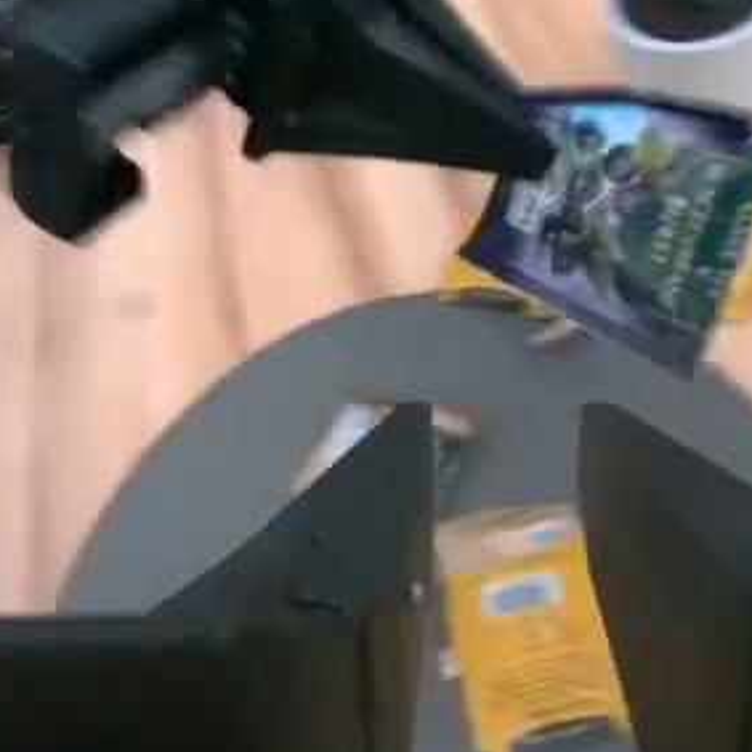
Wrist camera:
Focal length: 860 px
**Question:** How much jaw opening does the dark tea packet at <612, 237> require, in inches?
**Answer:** 2.1 in.

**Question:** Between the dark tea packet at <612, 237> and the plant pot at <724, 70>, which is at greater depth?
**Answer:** The plant pot.

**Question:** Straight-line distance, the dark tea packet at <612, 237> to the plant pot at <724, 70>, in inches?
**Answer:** 9.5 in.

